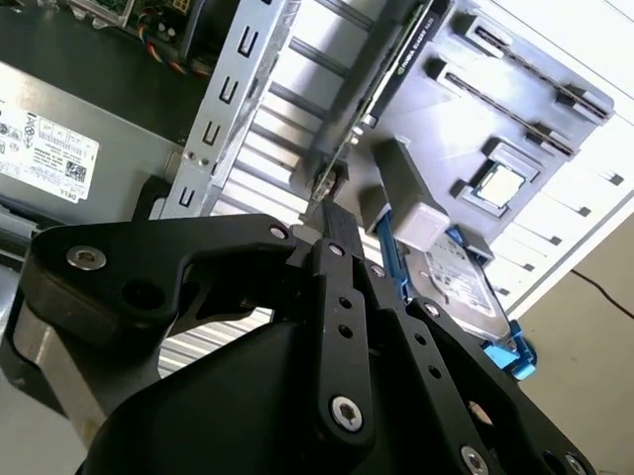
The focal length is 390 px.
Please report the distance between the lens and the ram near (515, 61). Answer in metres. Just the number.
0.315
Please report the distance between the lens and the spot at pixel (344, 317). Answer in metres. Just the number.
0.086
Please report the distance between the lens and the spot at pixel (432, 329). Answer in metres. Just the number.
0.110
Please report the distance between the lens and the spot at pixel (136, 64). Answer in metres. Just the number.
0.259
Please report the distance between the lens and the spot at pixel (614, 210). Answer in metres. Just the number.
0.398
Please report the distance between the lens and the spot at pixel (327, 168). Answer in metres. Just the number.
0.287
